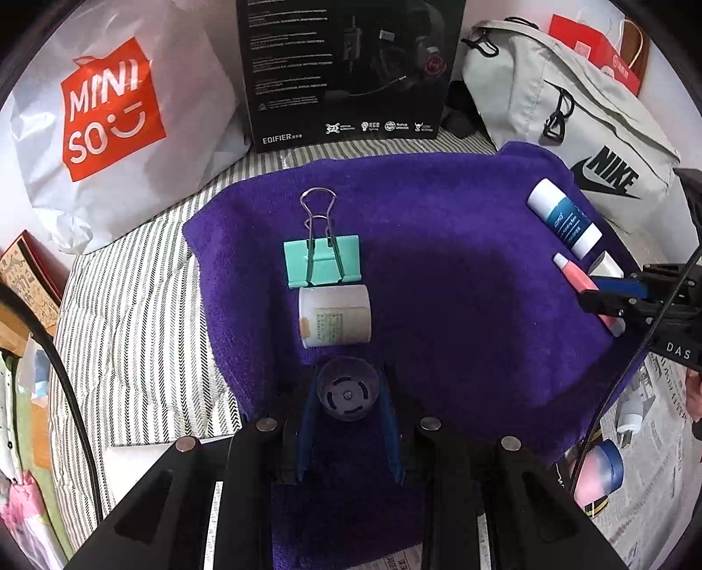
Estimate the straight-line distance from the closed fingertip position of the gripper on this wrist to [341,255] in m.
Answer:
0.063

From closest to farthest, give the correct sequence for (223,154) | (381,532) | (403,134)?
(381,532)
(223,154)
(403,134)

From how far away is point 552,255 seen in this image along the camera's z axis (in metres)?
0.174

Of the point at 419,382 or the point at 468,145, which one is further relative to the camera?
the point at 468,145

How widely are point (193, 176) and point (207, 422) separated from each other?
19.4cm

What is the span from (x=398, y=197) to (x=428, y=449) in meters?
0.168

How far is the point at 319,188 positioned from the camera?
6.19 inches

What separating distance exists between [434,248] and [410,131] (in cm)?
17.8

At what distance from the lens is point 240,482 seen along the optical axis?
0.170 feet

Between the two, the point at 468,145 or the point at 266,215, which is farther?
the point at 468,145

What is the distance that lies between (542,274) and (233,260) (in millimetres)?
208

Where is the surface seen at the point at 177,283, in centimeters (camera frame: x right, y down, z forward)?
(-11.8, -1.5, 16.0)

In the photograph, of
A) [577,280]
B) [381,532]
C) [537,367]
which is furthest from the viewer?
[577,280]

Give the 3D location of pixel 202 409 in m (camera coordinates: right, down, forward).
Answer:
(-0.077, 0.056, 0.122)

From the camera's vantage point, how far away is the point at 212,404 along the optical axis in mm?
124

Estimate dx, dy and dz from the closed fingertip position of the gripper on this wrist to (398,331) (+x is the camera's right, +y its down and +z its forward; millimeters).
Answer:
(27, -21, 10)

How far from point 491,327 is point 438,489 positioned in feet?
0.381

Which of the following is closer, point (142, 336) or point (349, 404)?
point (349, 404)

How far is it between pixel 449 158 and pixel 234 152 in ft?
0.640

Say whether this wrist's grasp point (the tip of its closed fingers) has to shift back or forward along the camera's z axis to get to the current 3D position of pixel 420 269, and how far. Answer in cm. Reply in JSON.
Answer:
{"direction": "forward", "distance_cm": 3.0}

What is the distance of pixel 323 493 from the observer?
3.98 inches

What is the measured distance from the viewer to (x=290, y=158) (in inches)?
9.10

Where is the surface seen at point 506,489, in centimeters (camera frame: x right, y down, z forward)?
(4.0, 4.7, 4.7)

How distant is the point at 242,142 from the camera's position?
21.7 cm

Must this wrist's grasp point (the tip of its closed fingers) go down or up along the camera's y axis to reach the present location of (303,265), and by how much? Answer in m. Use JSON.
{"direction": "up", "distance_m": 0.056}

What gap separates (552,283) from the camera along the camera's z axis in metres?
0.160

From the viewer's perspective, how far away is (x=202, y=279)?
0.124 metres
